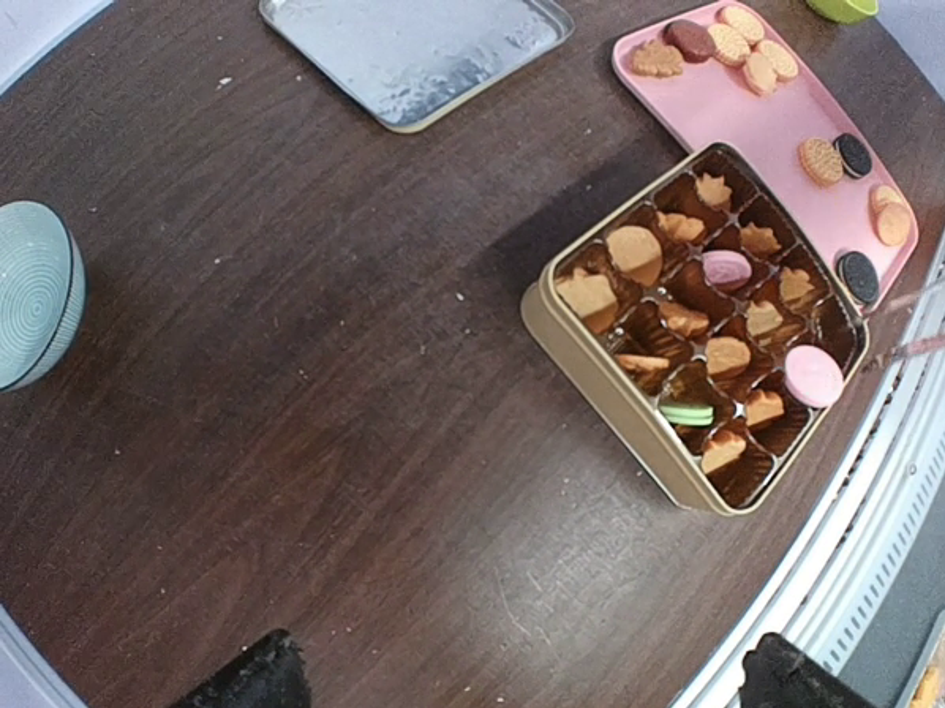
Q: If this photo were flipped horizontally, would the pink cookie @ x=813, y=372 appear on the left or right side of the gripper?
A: left
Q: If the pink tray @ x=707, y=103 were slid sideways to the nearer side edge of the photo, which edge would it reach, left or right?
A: right
